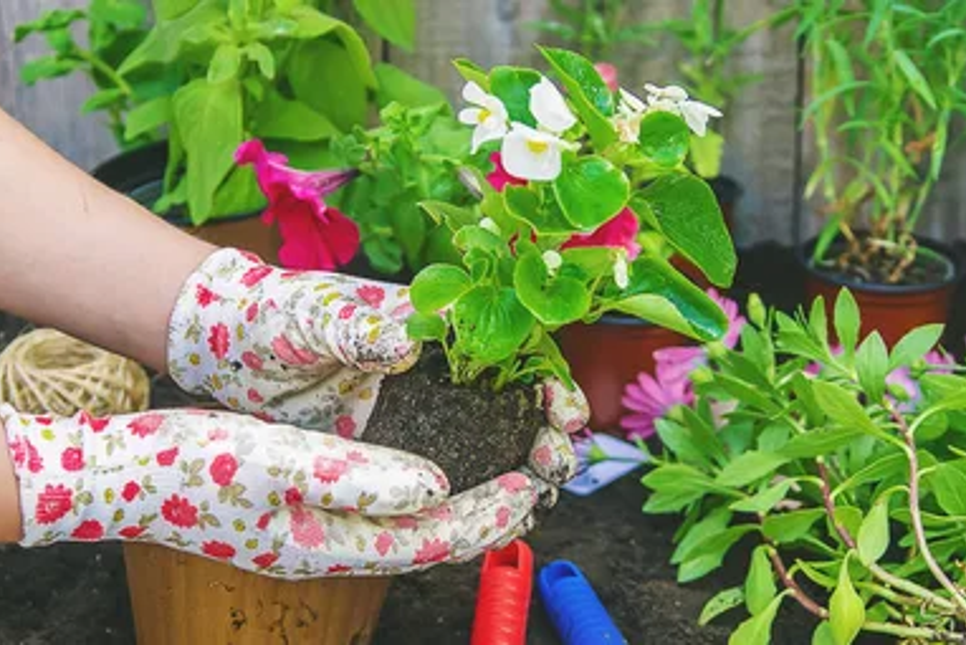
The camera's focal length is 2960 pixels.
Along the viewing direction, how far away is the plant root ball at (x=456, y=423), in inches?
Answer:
51.3in
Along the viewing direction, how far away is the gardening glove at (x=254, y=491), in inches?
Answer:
49.1in
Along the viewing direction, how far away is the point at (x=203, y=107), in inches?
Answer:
62.6in
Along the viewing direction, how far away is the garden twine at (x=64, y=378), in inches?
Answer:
58.4in
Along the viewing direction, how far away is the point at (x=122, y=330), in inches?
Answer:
53.7in
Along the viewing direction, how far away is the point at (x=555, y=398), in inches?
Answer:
52.8in
